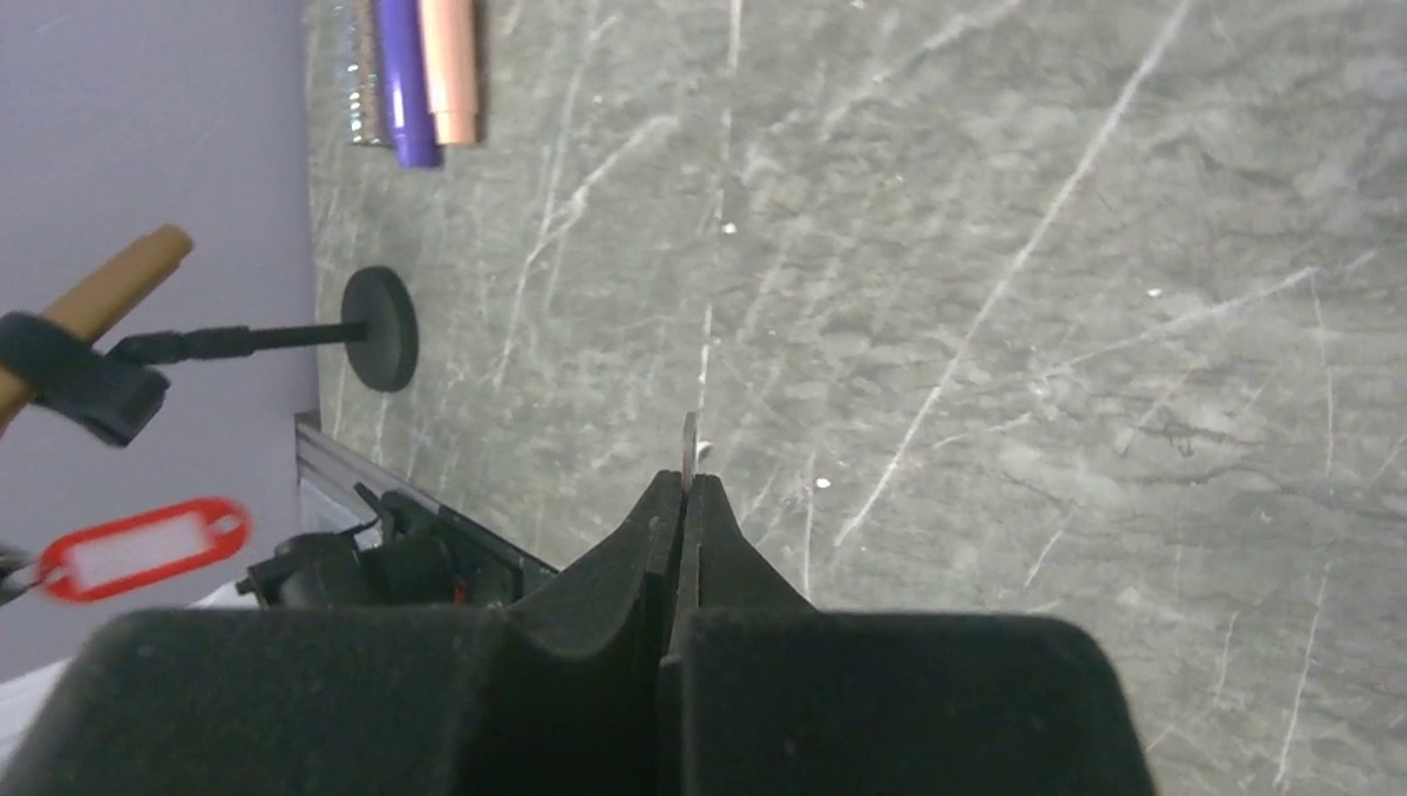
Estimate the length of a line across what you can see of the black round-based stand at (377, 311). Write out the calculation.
Actual size ≈ 10.6 cm
Edge pixels: (372, 268), (388, 391)
Apparent size = √((388 - 372)² + (391 - 268)²) = 124 px
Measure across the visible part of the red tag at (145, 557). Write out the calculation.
Actual size ≈ 2.0 cm
Edge pixels: (134, 518), (153, 583)
Apparent size = √((153 - 134)² + (583 - 518)²) = 68 px
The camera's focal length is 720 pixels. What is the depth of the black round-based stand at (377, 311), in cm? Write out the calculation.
Depth = focal length · actual size / apparent size = 720 · 10.6 / 124 = 61.5 cm
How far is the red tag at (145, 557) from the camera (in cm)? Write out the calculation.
Depth = focal length · actual size / apparent size = 720 · 2.0 / 68 = 21.2 cm
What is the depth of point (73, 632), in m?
0.656
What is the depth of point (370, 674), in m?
0.031
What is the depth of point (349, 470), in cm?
71.5
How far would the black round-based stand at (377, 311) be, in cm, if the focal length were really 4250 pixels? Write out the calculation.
Depth = focal length · actual size / apparent size = 4250 · 10.6 / 124 = 363.3 cm
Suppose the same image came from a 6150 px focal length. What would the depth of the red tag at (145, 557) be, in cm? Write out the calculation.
Depth = focal length · actual size / apparent size = 6150 · 2.0 / 68 = 180.9 cm
